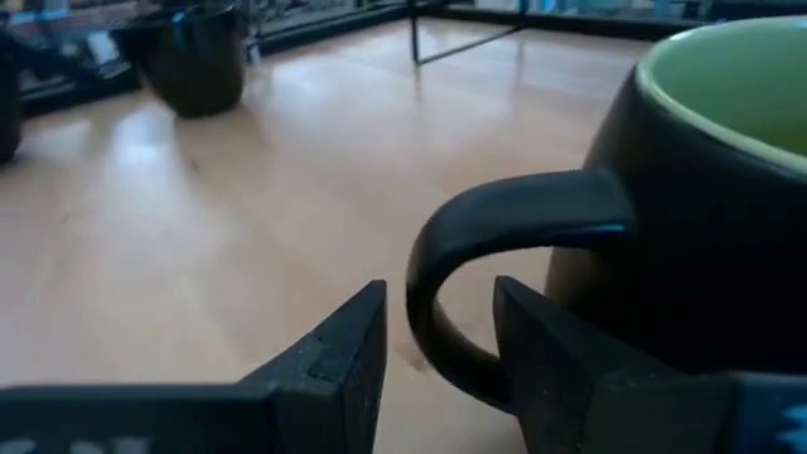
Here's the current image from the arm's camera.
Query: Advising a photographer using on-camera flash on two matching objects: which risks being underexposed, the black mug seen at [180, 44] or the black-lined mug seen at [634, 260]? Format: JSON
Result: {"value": "the black mug"}
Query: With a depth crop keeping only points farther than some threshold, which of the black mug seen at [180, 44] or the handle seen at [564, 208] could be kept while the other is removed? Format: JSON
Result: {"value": "the black mug"}
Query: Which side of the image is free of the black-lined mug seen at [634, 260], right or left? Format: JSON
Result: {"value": "left"}
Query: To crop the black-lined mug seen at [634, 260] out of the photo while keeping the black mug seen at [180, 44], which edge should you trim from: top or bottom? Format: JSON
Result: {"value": "bottom"}
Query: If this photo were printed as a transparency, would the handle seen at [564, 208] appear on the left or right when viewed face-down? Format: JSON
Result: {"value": "left"}
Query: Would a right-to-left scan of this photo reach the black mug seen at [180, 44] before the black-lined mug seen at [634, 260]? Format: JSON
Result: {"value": "no"}
